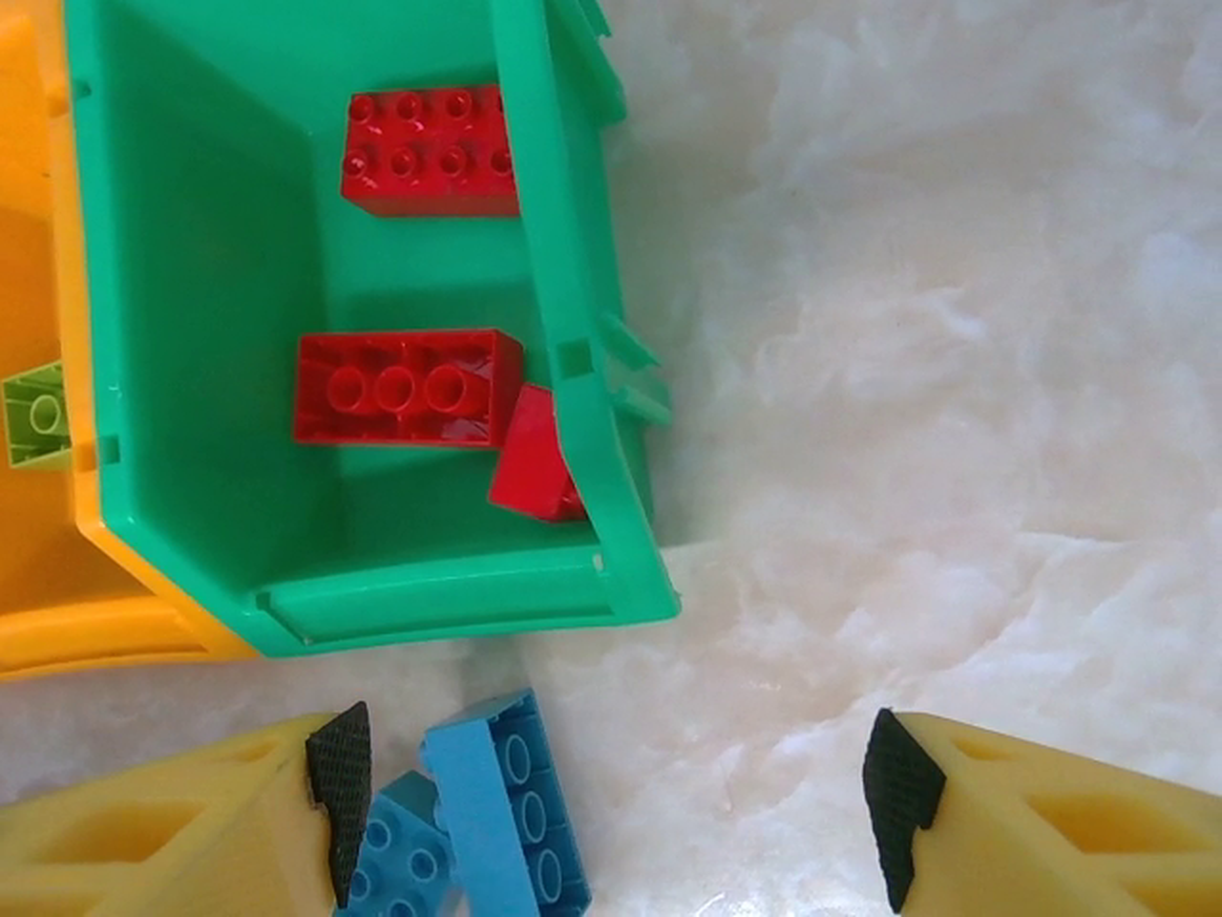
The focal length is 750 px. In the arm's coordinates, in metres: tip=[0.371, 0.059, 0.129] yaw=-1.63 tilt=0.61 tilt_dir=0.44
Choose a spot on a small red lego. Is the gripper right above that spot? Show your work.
Small red lego: at (531, 482)
Spot straight below the gripper: (750, 625)
Error right in the image ≈ -0.049 m
Error up in the image ≈ 0.038 m
Image right, in the arm's axes = (cos(yaw), sin(yaw)) = (cos(-1.63), sin(-1.63)) = (-0.059, -0.998)
Image up, in the arm's axes = (-sin(yaw), cos(yaw)) = (0.998, -0.059)
Move = error right * image right + error up * image up = -0.049 * (-0.059, -0.998) + 0.038 * (0.998, -0.059) = (0.041, 0.047) m
New position = tip + move = (0.371, 0.059) + (0.041, 0.047) = (0.412, 0.106) m
Length of the move = sqrt(0.041^2 + 0.047^2) = 0.062 m
Lined up (within 0.02 m)? 0.062 >= 0.02, so no
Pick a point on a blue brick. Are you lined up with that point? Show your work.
Blue brick: at (485, 755)
Spot straight below the gripper: (750, 625)
Error right in the image ≈ -0.064 m
Error up in the image ≈ -0.032 m
Image right, in the arm's axes = (cos(yaw), sin(yaw)) = (cos(-1.63), sin(-1.63)) = (-0.059, -0.998)
Image up, in the arm's axes = (-sin(yaw), cos(yaw)) = (0.998, -0.059)
Move = error right * image right + error up * image up = -0.064 * (-0.059, -0.998) + (-0.032) * (0.998, -0.059) = (-0.028, 0.066) m
New position = tip + move = (0.371, 0.059) + (-0.028, 0.066) = (0.343, 0.125) m
Length of the move = sqrt((-0.028)^2 + 0.066^2) = 0.072 m
Lined up (within 0.02 m)? 0.072 >= 0.02, so no
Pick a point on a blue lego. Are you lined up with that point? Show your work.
Blue lego: at (405, 868)
Spot straight below the gripper: (750, 625)
Error right in the image ≈ -0.096 m
Error up in the image ≈ -0.070 m
Image right, in the arm's axes = (cos(yaw), sin(yaw)) = (cos(-1.63), sin(-1.63)) = (-0.059, -0.998)
Image up, in the arm's axes = (-sin(yaw), cos(yaw)) = (0.998, -0.059)
Move = error right * image right + error up * image up = -0.096 * (-0.059, -0.998) + (-0.070) * (0.998, -0.059) = (-0.064, 0.100) m
New position = tip + move = (0.371, 0.059) + (-0.064, 0.100) = (0.307, 0.159) m
Length of the move = sqrt((-0.064)^2 + 0.100^2) = 0.119 m
Lined up (within 0.02 m)? 0.119 >= 0.02, so no
